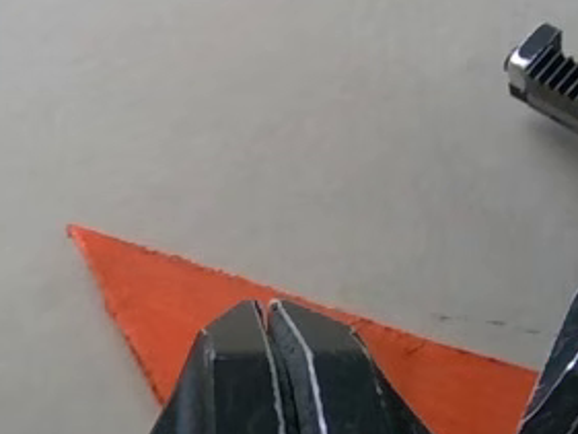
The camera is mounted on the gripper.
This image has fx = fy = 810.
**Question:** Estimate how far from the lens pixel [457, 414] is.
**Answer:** 14.5 cm.

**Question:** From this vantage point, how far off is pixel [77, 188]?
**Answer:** 17.2 cm.

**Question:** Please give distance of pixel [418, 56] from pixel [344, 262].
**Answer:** 6.6 cm.

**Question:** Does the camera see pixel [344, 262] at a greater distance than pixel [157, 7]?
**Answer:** No.

